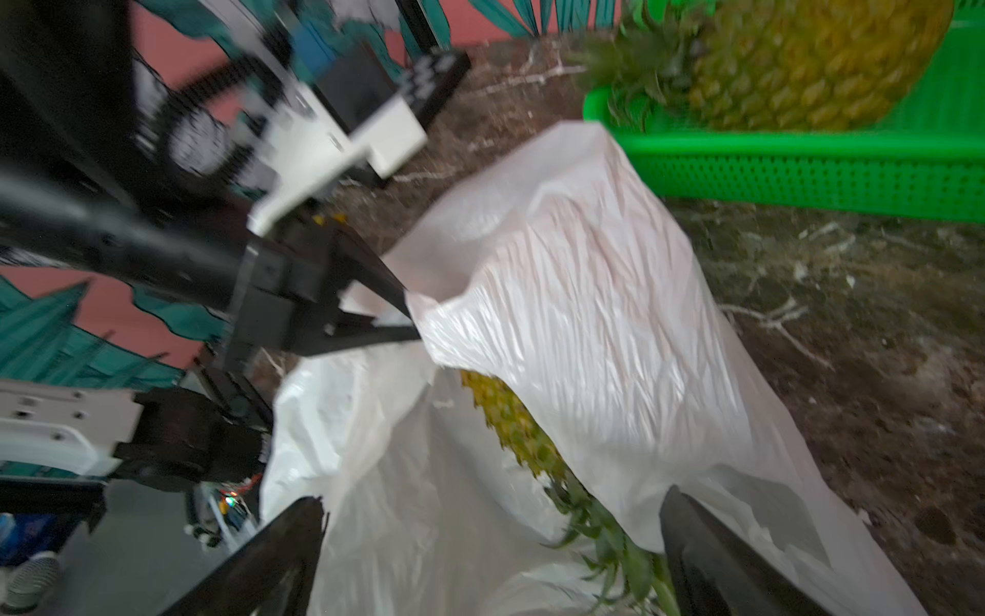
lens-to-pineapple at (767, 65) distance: 23.4 centimeters
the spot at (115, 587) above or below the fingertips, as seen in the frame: below
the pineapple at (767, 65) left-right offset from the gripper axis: right: 18.8 centimeters
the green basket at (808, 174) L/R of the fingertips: right
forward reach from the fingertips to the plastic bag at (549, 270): 11.5 centimeters
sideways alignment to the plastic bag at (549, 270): right: 3.2 centimeters
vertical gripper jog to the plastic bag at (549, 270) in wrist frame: up: 2.5 centimeters
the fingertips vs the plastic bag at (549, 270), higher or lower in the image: lower
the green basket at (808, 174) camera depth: 25.3 centimeters
